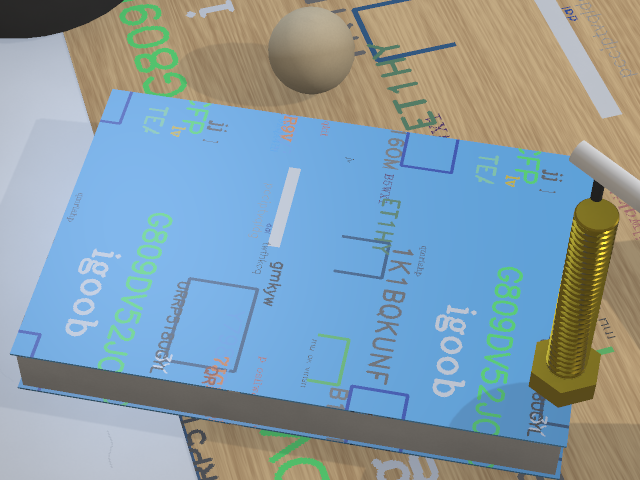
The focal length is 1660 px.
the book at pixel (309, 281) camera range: 71.9cm
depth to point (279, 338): 69.9cm
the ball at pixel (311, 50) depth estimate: 79.5cm
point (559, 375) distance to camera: 47.2cm
